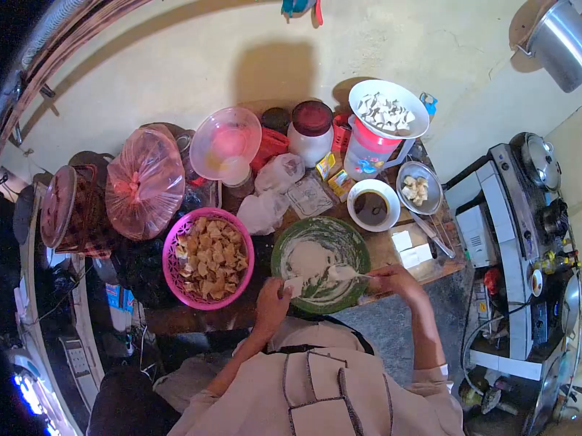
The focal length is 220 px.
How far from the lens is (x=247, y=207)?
588mm

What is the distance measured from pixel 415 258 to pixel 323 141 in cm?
43.0

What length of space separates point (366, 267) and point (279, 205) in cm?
27.9

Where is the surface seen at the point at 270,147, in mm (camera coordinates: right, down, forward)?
(-60, -192, 591)

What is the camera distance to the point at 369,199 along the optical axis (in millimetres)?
897

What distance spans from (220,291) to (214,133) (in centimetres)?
43.5

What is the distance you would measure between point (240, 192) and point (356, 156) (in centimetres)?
35.2

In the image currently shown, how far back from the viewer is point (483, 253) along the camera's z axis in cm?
110.1

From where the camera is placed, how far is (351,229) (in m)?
0.555

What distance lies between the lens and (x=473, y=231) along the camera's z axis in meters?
1.192

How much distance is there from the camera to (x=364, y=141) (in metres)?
0.502

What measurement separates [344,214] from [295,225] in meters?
0.170

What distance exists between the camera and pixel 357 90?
0.449 metres

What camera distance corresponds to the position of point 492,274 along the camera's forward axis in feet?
3.410

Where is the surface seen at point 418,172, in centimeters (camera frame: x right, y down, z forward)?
(39.6, -14.7, 60.8)

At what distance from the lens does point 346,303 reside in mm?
528

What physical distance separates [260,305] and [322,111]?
473 millimetres

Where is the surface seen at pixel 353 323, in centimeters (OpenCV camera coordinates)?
(37.1, 65.9, 123.8)
